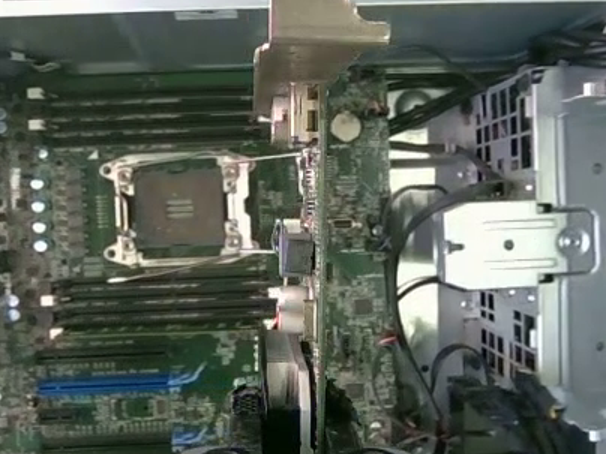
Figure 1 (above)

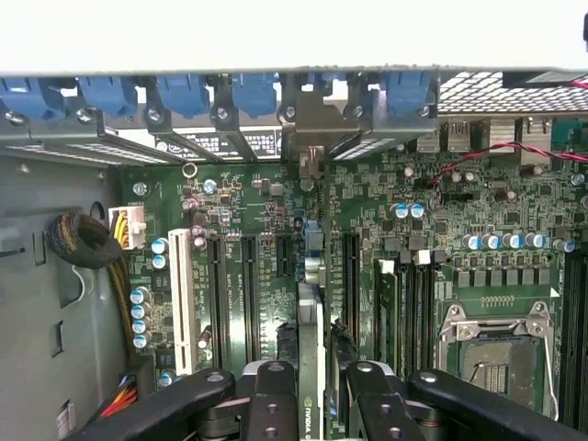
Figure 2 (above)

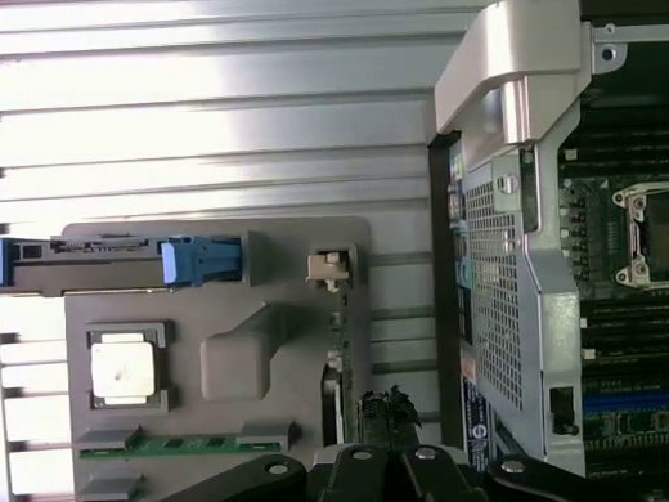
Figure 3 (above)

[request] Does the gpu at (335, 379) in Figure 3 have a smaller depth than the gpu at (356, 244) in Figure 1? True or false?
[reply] True
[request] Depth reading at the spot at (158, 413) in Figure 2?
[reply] 0.082 m
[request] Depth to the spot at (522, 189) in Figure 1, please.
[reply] 0.352 m
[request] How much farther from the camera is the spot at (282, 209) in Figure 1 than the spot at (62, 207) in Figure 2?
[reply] 0.233 m
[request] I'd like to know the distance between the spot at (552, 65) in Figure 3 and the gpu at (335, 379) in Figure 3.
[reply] 0.201 m
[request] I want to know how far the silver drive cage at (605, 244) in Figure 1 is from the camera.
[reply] 0.338 m
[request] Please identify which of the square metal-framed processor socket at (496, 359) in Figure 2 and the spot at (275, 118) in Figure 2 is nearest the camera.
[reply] The spot at (275, 118) in Figure 2
